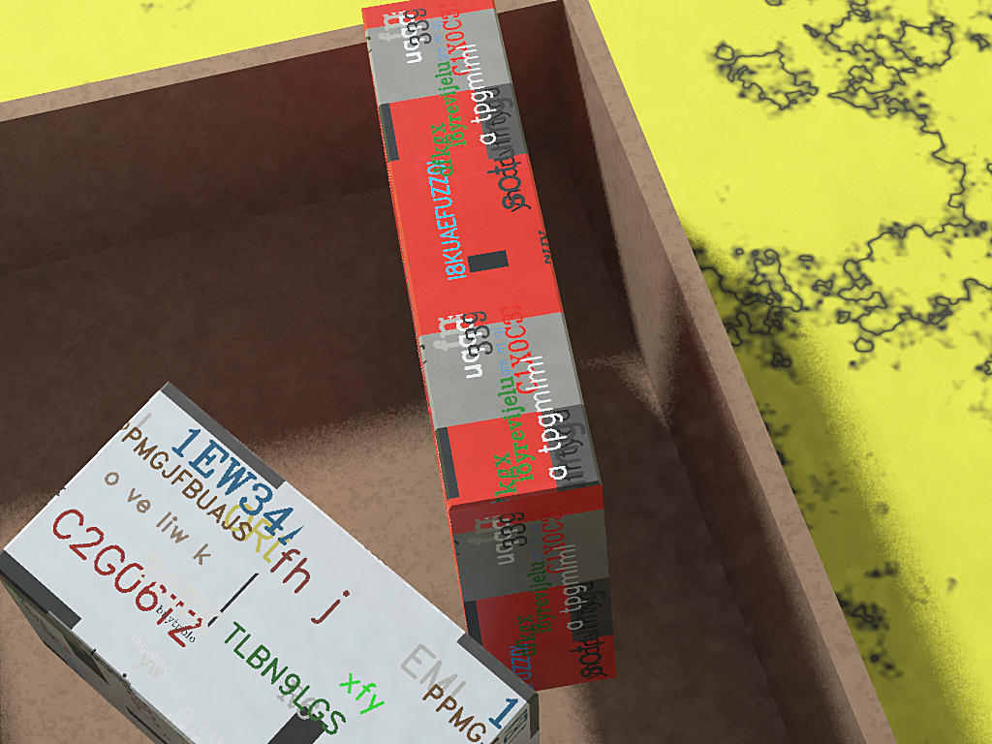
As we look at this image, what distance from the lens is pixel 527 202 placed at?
672 millimetres

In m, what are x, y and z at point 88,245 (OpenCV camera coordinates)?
(-0.131, -0.041, 0.825)

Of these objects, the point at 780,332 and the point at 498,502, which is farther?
the point at 780,332

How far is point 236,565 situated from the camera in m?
0.632

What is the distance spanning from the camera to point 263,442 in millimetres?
788

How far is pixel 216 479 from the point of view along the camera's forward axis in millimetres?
641

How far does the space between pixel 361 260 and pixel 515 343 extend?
192 mm

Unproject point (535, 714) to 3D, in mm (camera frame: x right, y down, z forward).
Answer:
(10, 85, 634)

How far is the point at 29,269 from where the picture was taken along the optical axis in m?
0.825

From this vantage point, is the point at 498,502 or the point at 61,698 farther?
the point at 61,698

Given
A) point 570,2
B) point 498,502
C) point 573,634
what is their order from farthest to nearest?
point 570,2
point 573,634
point 498,502

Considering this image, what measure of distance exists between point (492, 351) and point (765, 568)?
117 mm

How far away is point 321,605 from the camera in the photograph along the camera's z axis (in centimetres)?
62.8

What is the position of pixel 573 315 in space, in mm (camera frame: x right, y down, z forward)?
(24, -18, 814)

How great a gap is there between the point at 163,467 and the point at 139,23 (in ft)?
0.947

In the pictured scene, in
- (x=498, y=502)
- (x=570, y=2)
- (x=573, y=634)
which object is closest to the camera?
(x=498, y=502)

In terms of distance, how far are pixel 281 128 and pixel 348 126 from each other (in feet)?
0.073

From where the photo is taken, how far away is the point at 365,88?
0.801 meters

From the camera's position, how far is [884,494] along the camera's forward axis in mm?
779

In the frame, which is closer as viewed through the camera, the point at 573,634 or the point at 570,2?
the point at 573,634

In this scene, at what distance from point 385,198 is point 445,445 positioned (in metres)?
0.230

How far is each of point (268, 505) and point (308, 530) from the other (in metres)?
0.012

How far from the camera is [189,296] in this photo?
819mm
